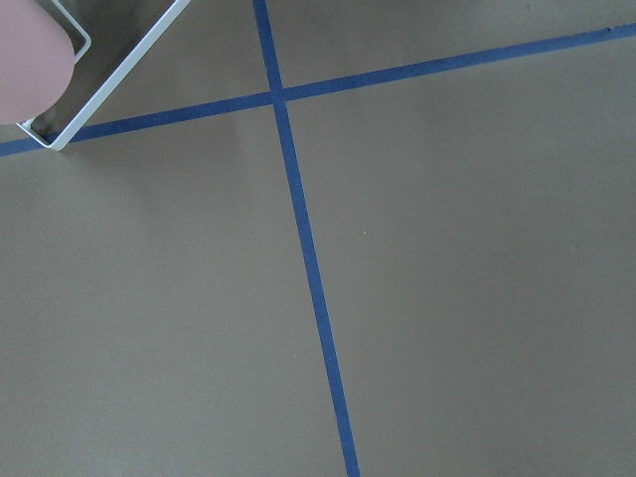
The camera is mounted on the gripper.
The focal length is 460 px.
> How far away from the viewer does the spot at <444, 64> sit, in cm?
35.7cm
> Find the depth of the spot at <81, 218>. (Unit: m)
0.349m
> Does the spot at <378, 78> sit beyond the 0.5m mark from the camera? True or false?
false
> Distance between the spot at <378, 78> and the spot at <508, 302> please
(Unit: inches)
8.0in
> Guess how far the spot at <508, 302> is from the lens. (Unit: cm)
36.4cm
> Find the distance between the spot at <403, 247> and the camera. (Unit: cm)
36.0cm
